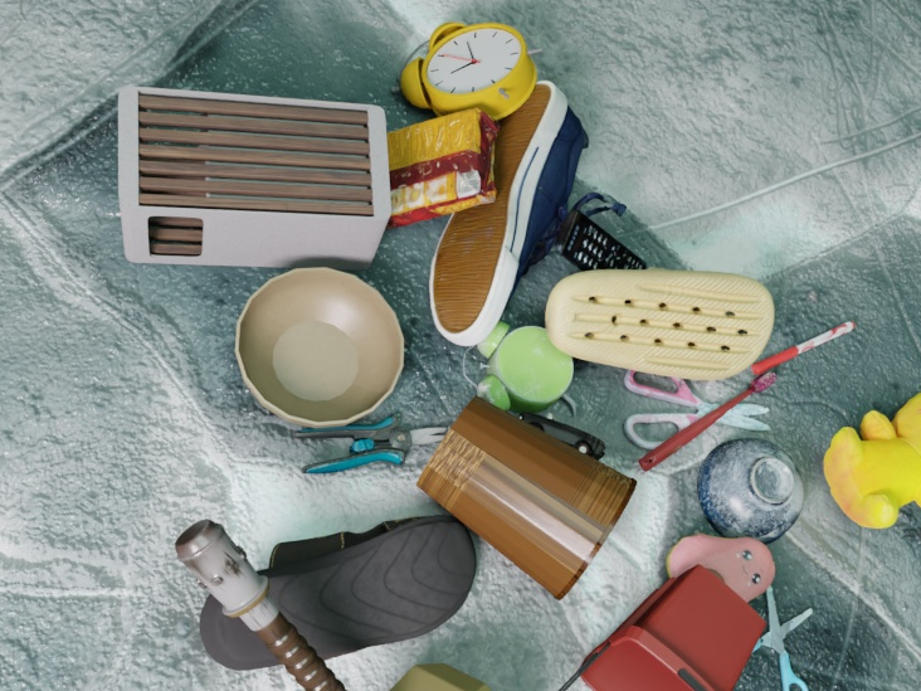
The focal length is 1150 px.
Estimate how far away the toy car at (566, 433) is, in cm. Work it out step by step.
Opposite edges: (517, 413), (603, 456)
Physical size across the view ≈ 9.4 cm
Size in pixels = √((603 - 517)² + (456 - 413)²) = 96 px
Depth = focal length · physical size / size in pixels = 1150 · 9.4 / 96 = 112.6 cm
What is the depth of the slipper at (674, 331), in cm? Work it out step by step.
Opposite edges: (544, 314), (772, 331)
Physical size across the view ≈ 23.2 cm
Size in pixels = √((772 - 544)² + (331 - 314)²) = 229 px
Depth = focal length · physical size / size in pixels = 1150 · 23.2 / 229 = 116.5 cm
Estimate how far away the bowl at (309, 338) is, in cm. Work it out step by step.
Opposite edges: (234, 347), (404, 347)
Physical size across the view ≈ 15.8 cm
Size in pixels = 404 - 234 = 170 px
Depth = focal length · physical size / size in pixels = 1150 · 15.8 / 170 = 106.9 cm
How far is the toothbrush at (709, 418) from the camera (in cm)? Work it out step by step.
Opposite edges: (639, 467), (776, 373)
Physical size across the view ≈ 17.0 cm
Size in pixels = √((776 - 639)² + (467 - 373)²) = 166 px
Depth = focal length · physical size / size in pixels = 1150 · 17.0 / 166 = 117.8 cm
